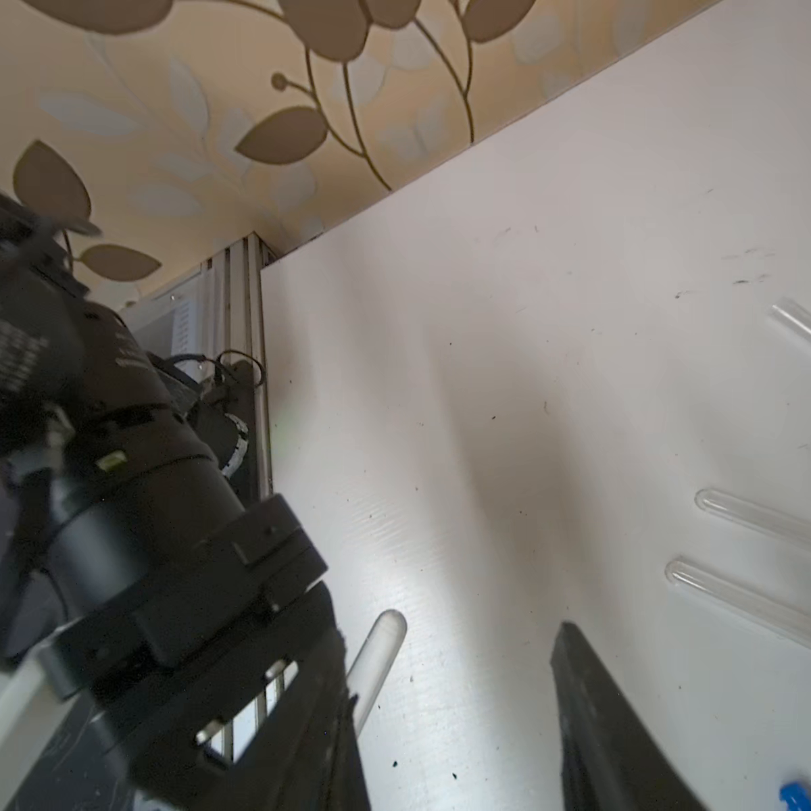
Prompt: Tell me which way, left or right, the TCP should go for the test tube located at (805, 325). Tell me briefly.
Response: Right, as far as I can tell.

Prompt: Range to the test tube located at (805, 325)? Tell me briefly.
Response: The camera is 11.9 in from the test tube located at (805, 325).

